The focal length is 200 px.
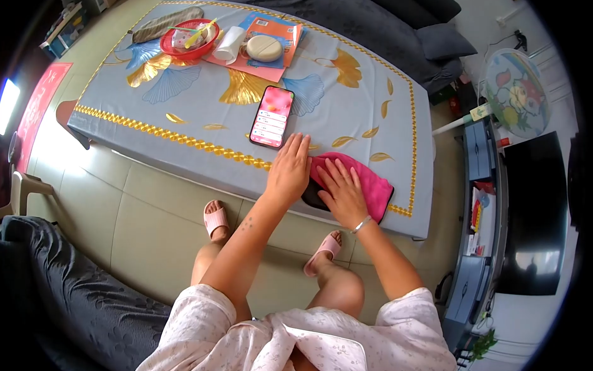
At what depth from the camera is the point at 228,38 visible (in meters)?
0.39

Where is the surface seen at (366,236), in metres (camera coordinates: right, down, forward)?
(0.151, 0.110, 0.392)

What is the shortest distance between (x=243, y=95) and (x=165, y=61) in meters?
0.28

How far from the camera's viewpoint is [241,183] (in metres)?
0.41

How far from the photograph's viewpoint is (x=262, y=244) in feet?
1.05

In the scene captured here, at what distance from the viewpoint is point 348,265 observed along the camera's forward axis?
96.7 cm

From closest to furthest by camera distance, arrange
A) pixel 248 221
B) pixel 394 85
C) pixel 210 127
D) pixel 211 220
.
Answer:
pixel 248 221 < pixel 210 127 < pixel 394 85 < pixel 211 220

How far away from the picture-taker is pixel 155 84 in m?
0.37

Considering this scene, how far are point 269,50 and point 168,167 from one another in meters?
0.40

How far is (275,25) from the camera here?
1.608 feet

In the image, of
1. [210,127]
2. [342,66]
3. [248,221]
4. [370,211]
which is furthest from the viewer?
[342,66]

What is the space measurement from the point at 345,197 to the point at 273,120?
24.3 cm

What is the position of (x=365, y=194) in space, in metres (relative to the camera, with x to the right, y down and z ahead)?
(0.179, 0.022, 0.480)

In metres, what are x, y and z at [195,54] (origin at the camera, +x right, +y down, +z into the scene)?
(-0.263, -0.346, 0.377)

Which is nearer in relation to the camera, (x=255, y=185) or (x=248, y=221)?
(x=248, y=221)

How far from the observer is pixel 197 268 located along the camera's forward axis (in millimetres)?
347

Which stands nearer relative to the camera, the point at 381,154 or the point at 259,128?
the point at 259,128

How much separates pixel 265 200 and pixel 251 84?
309mm

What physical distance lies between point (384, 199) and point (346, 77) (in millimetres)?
388

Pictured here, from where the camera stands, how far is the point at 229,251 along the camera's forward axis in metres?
0.29

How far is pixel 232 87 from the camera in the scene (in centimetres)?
42.7

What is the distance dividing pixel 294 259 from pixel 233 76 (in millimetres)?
790

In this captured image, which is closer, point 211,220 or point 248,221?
point 248,221
